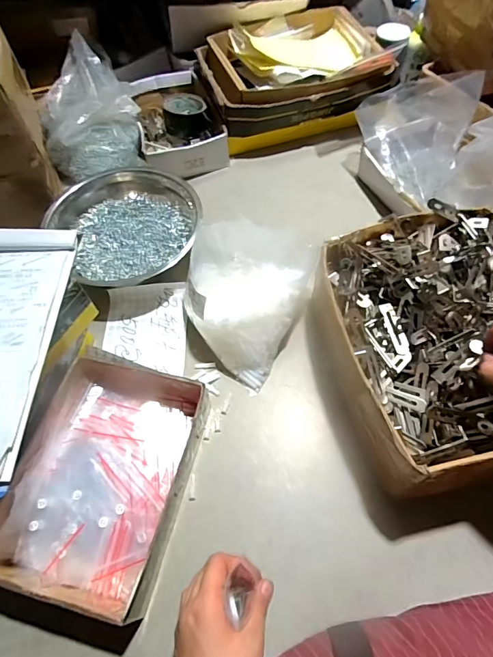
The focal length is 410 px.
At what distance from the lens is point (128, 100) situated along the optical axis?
30.32 inches

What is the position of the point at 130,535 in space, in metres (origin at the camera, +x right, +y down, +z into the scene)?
(-0.129, 0.231, 0.453)

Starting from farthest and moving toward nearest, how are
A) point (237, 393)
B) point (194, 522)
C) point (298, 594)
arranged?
1. point (237, 393)
2. point (194, 522)
3. point (298, 594)

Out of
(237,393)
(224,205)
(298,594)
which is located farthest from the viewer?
(224,205)

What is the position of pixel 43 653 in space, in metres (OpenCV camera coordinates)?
(-0.211, 0.338, 0.422)

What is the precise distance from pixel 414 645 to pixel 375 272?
389 mm

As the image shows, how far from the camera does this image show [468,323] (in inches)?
19.25

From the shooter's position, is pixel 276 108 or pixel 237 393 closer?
pixel 237 393

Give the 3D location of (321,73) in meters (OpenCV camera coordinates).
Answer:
(0.140, -0.479, 0.762)

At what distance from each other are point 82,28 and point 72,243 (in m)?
0.595

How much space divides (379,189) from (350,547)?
0.578 m

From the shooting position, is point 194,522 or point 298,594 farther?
point 194,522

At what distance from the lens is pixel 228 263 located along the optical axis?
0.607 m

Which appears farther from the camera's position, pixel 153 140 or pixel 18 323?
pixel 153 140

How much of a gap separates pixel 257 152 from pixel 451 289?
0.494 meters

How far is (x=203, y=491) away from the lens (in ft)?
1.636

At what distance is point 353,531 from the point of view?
0.468 metres

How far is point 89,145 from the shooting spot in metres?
0.750

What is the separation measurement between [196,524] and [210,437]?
104 millimetres

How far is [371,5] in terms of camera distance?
85.8cm

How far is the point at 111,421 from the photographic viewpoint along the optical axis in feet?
1.697

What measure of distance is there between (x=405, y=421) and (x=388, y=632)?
20.4cm

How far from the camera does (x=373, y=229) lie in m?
0.552
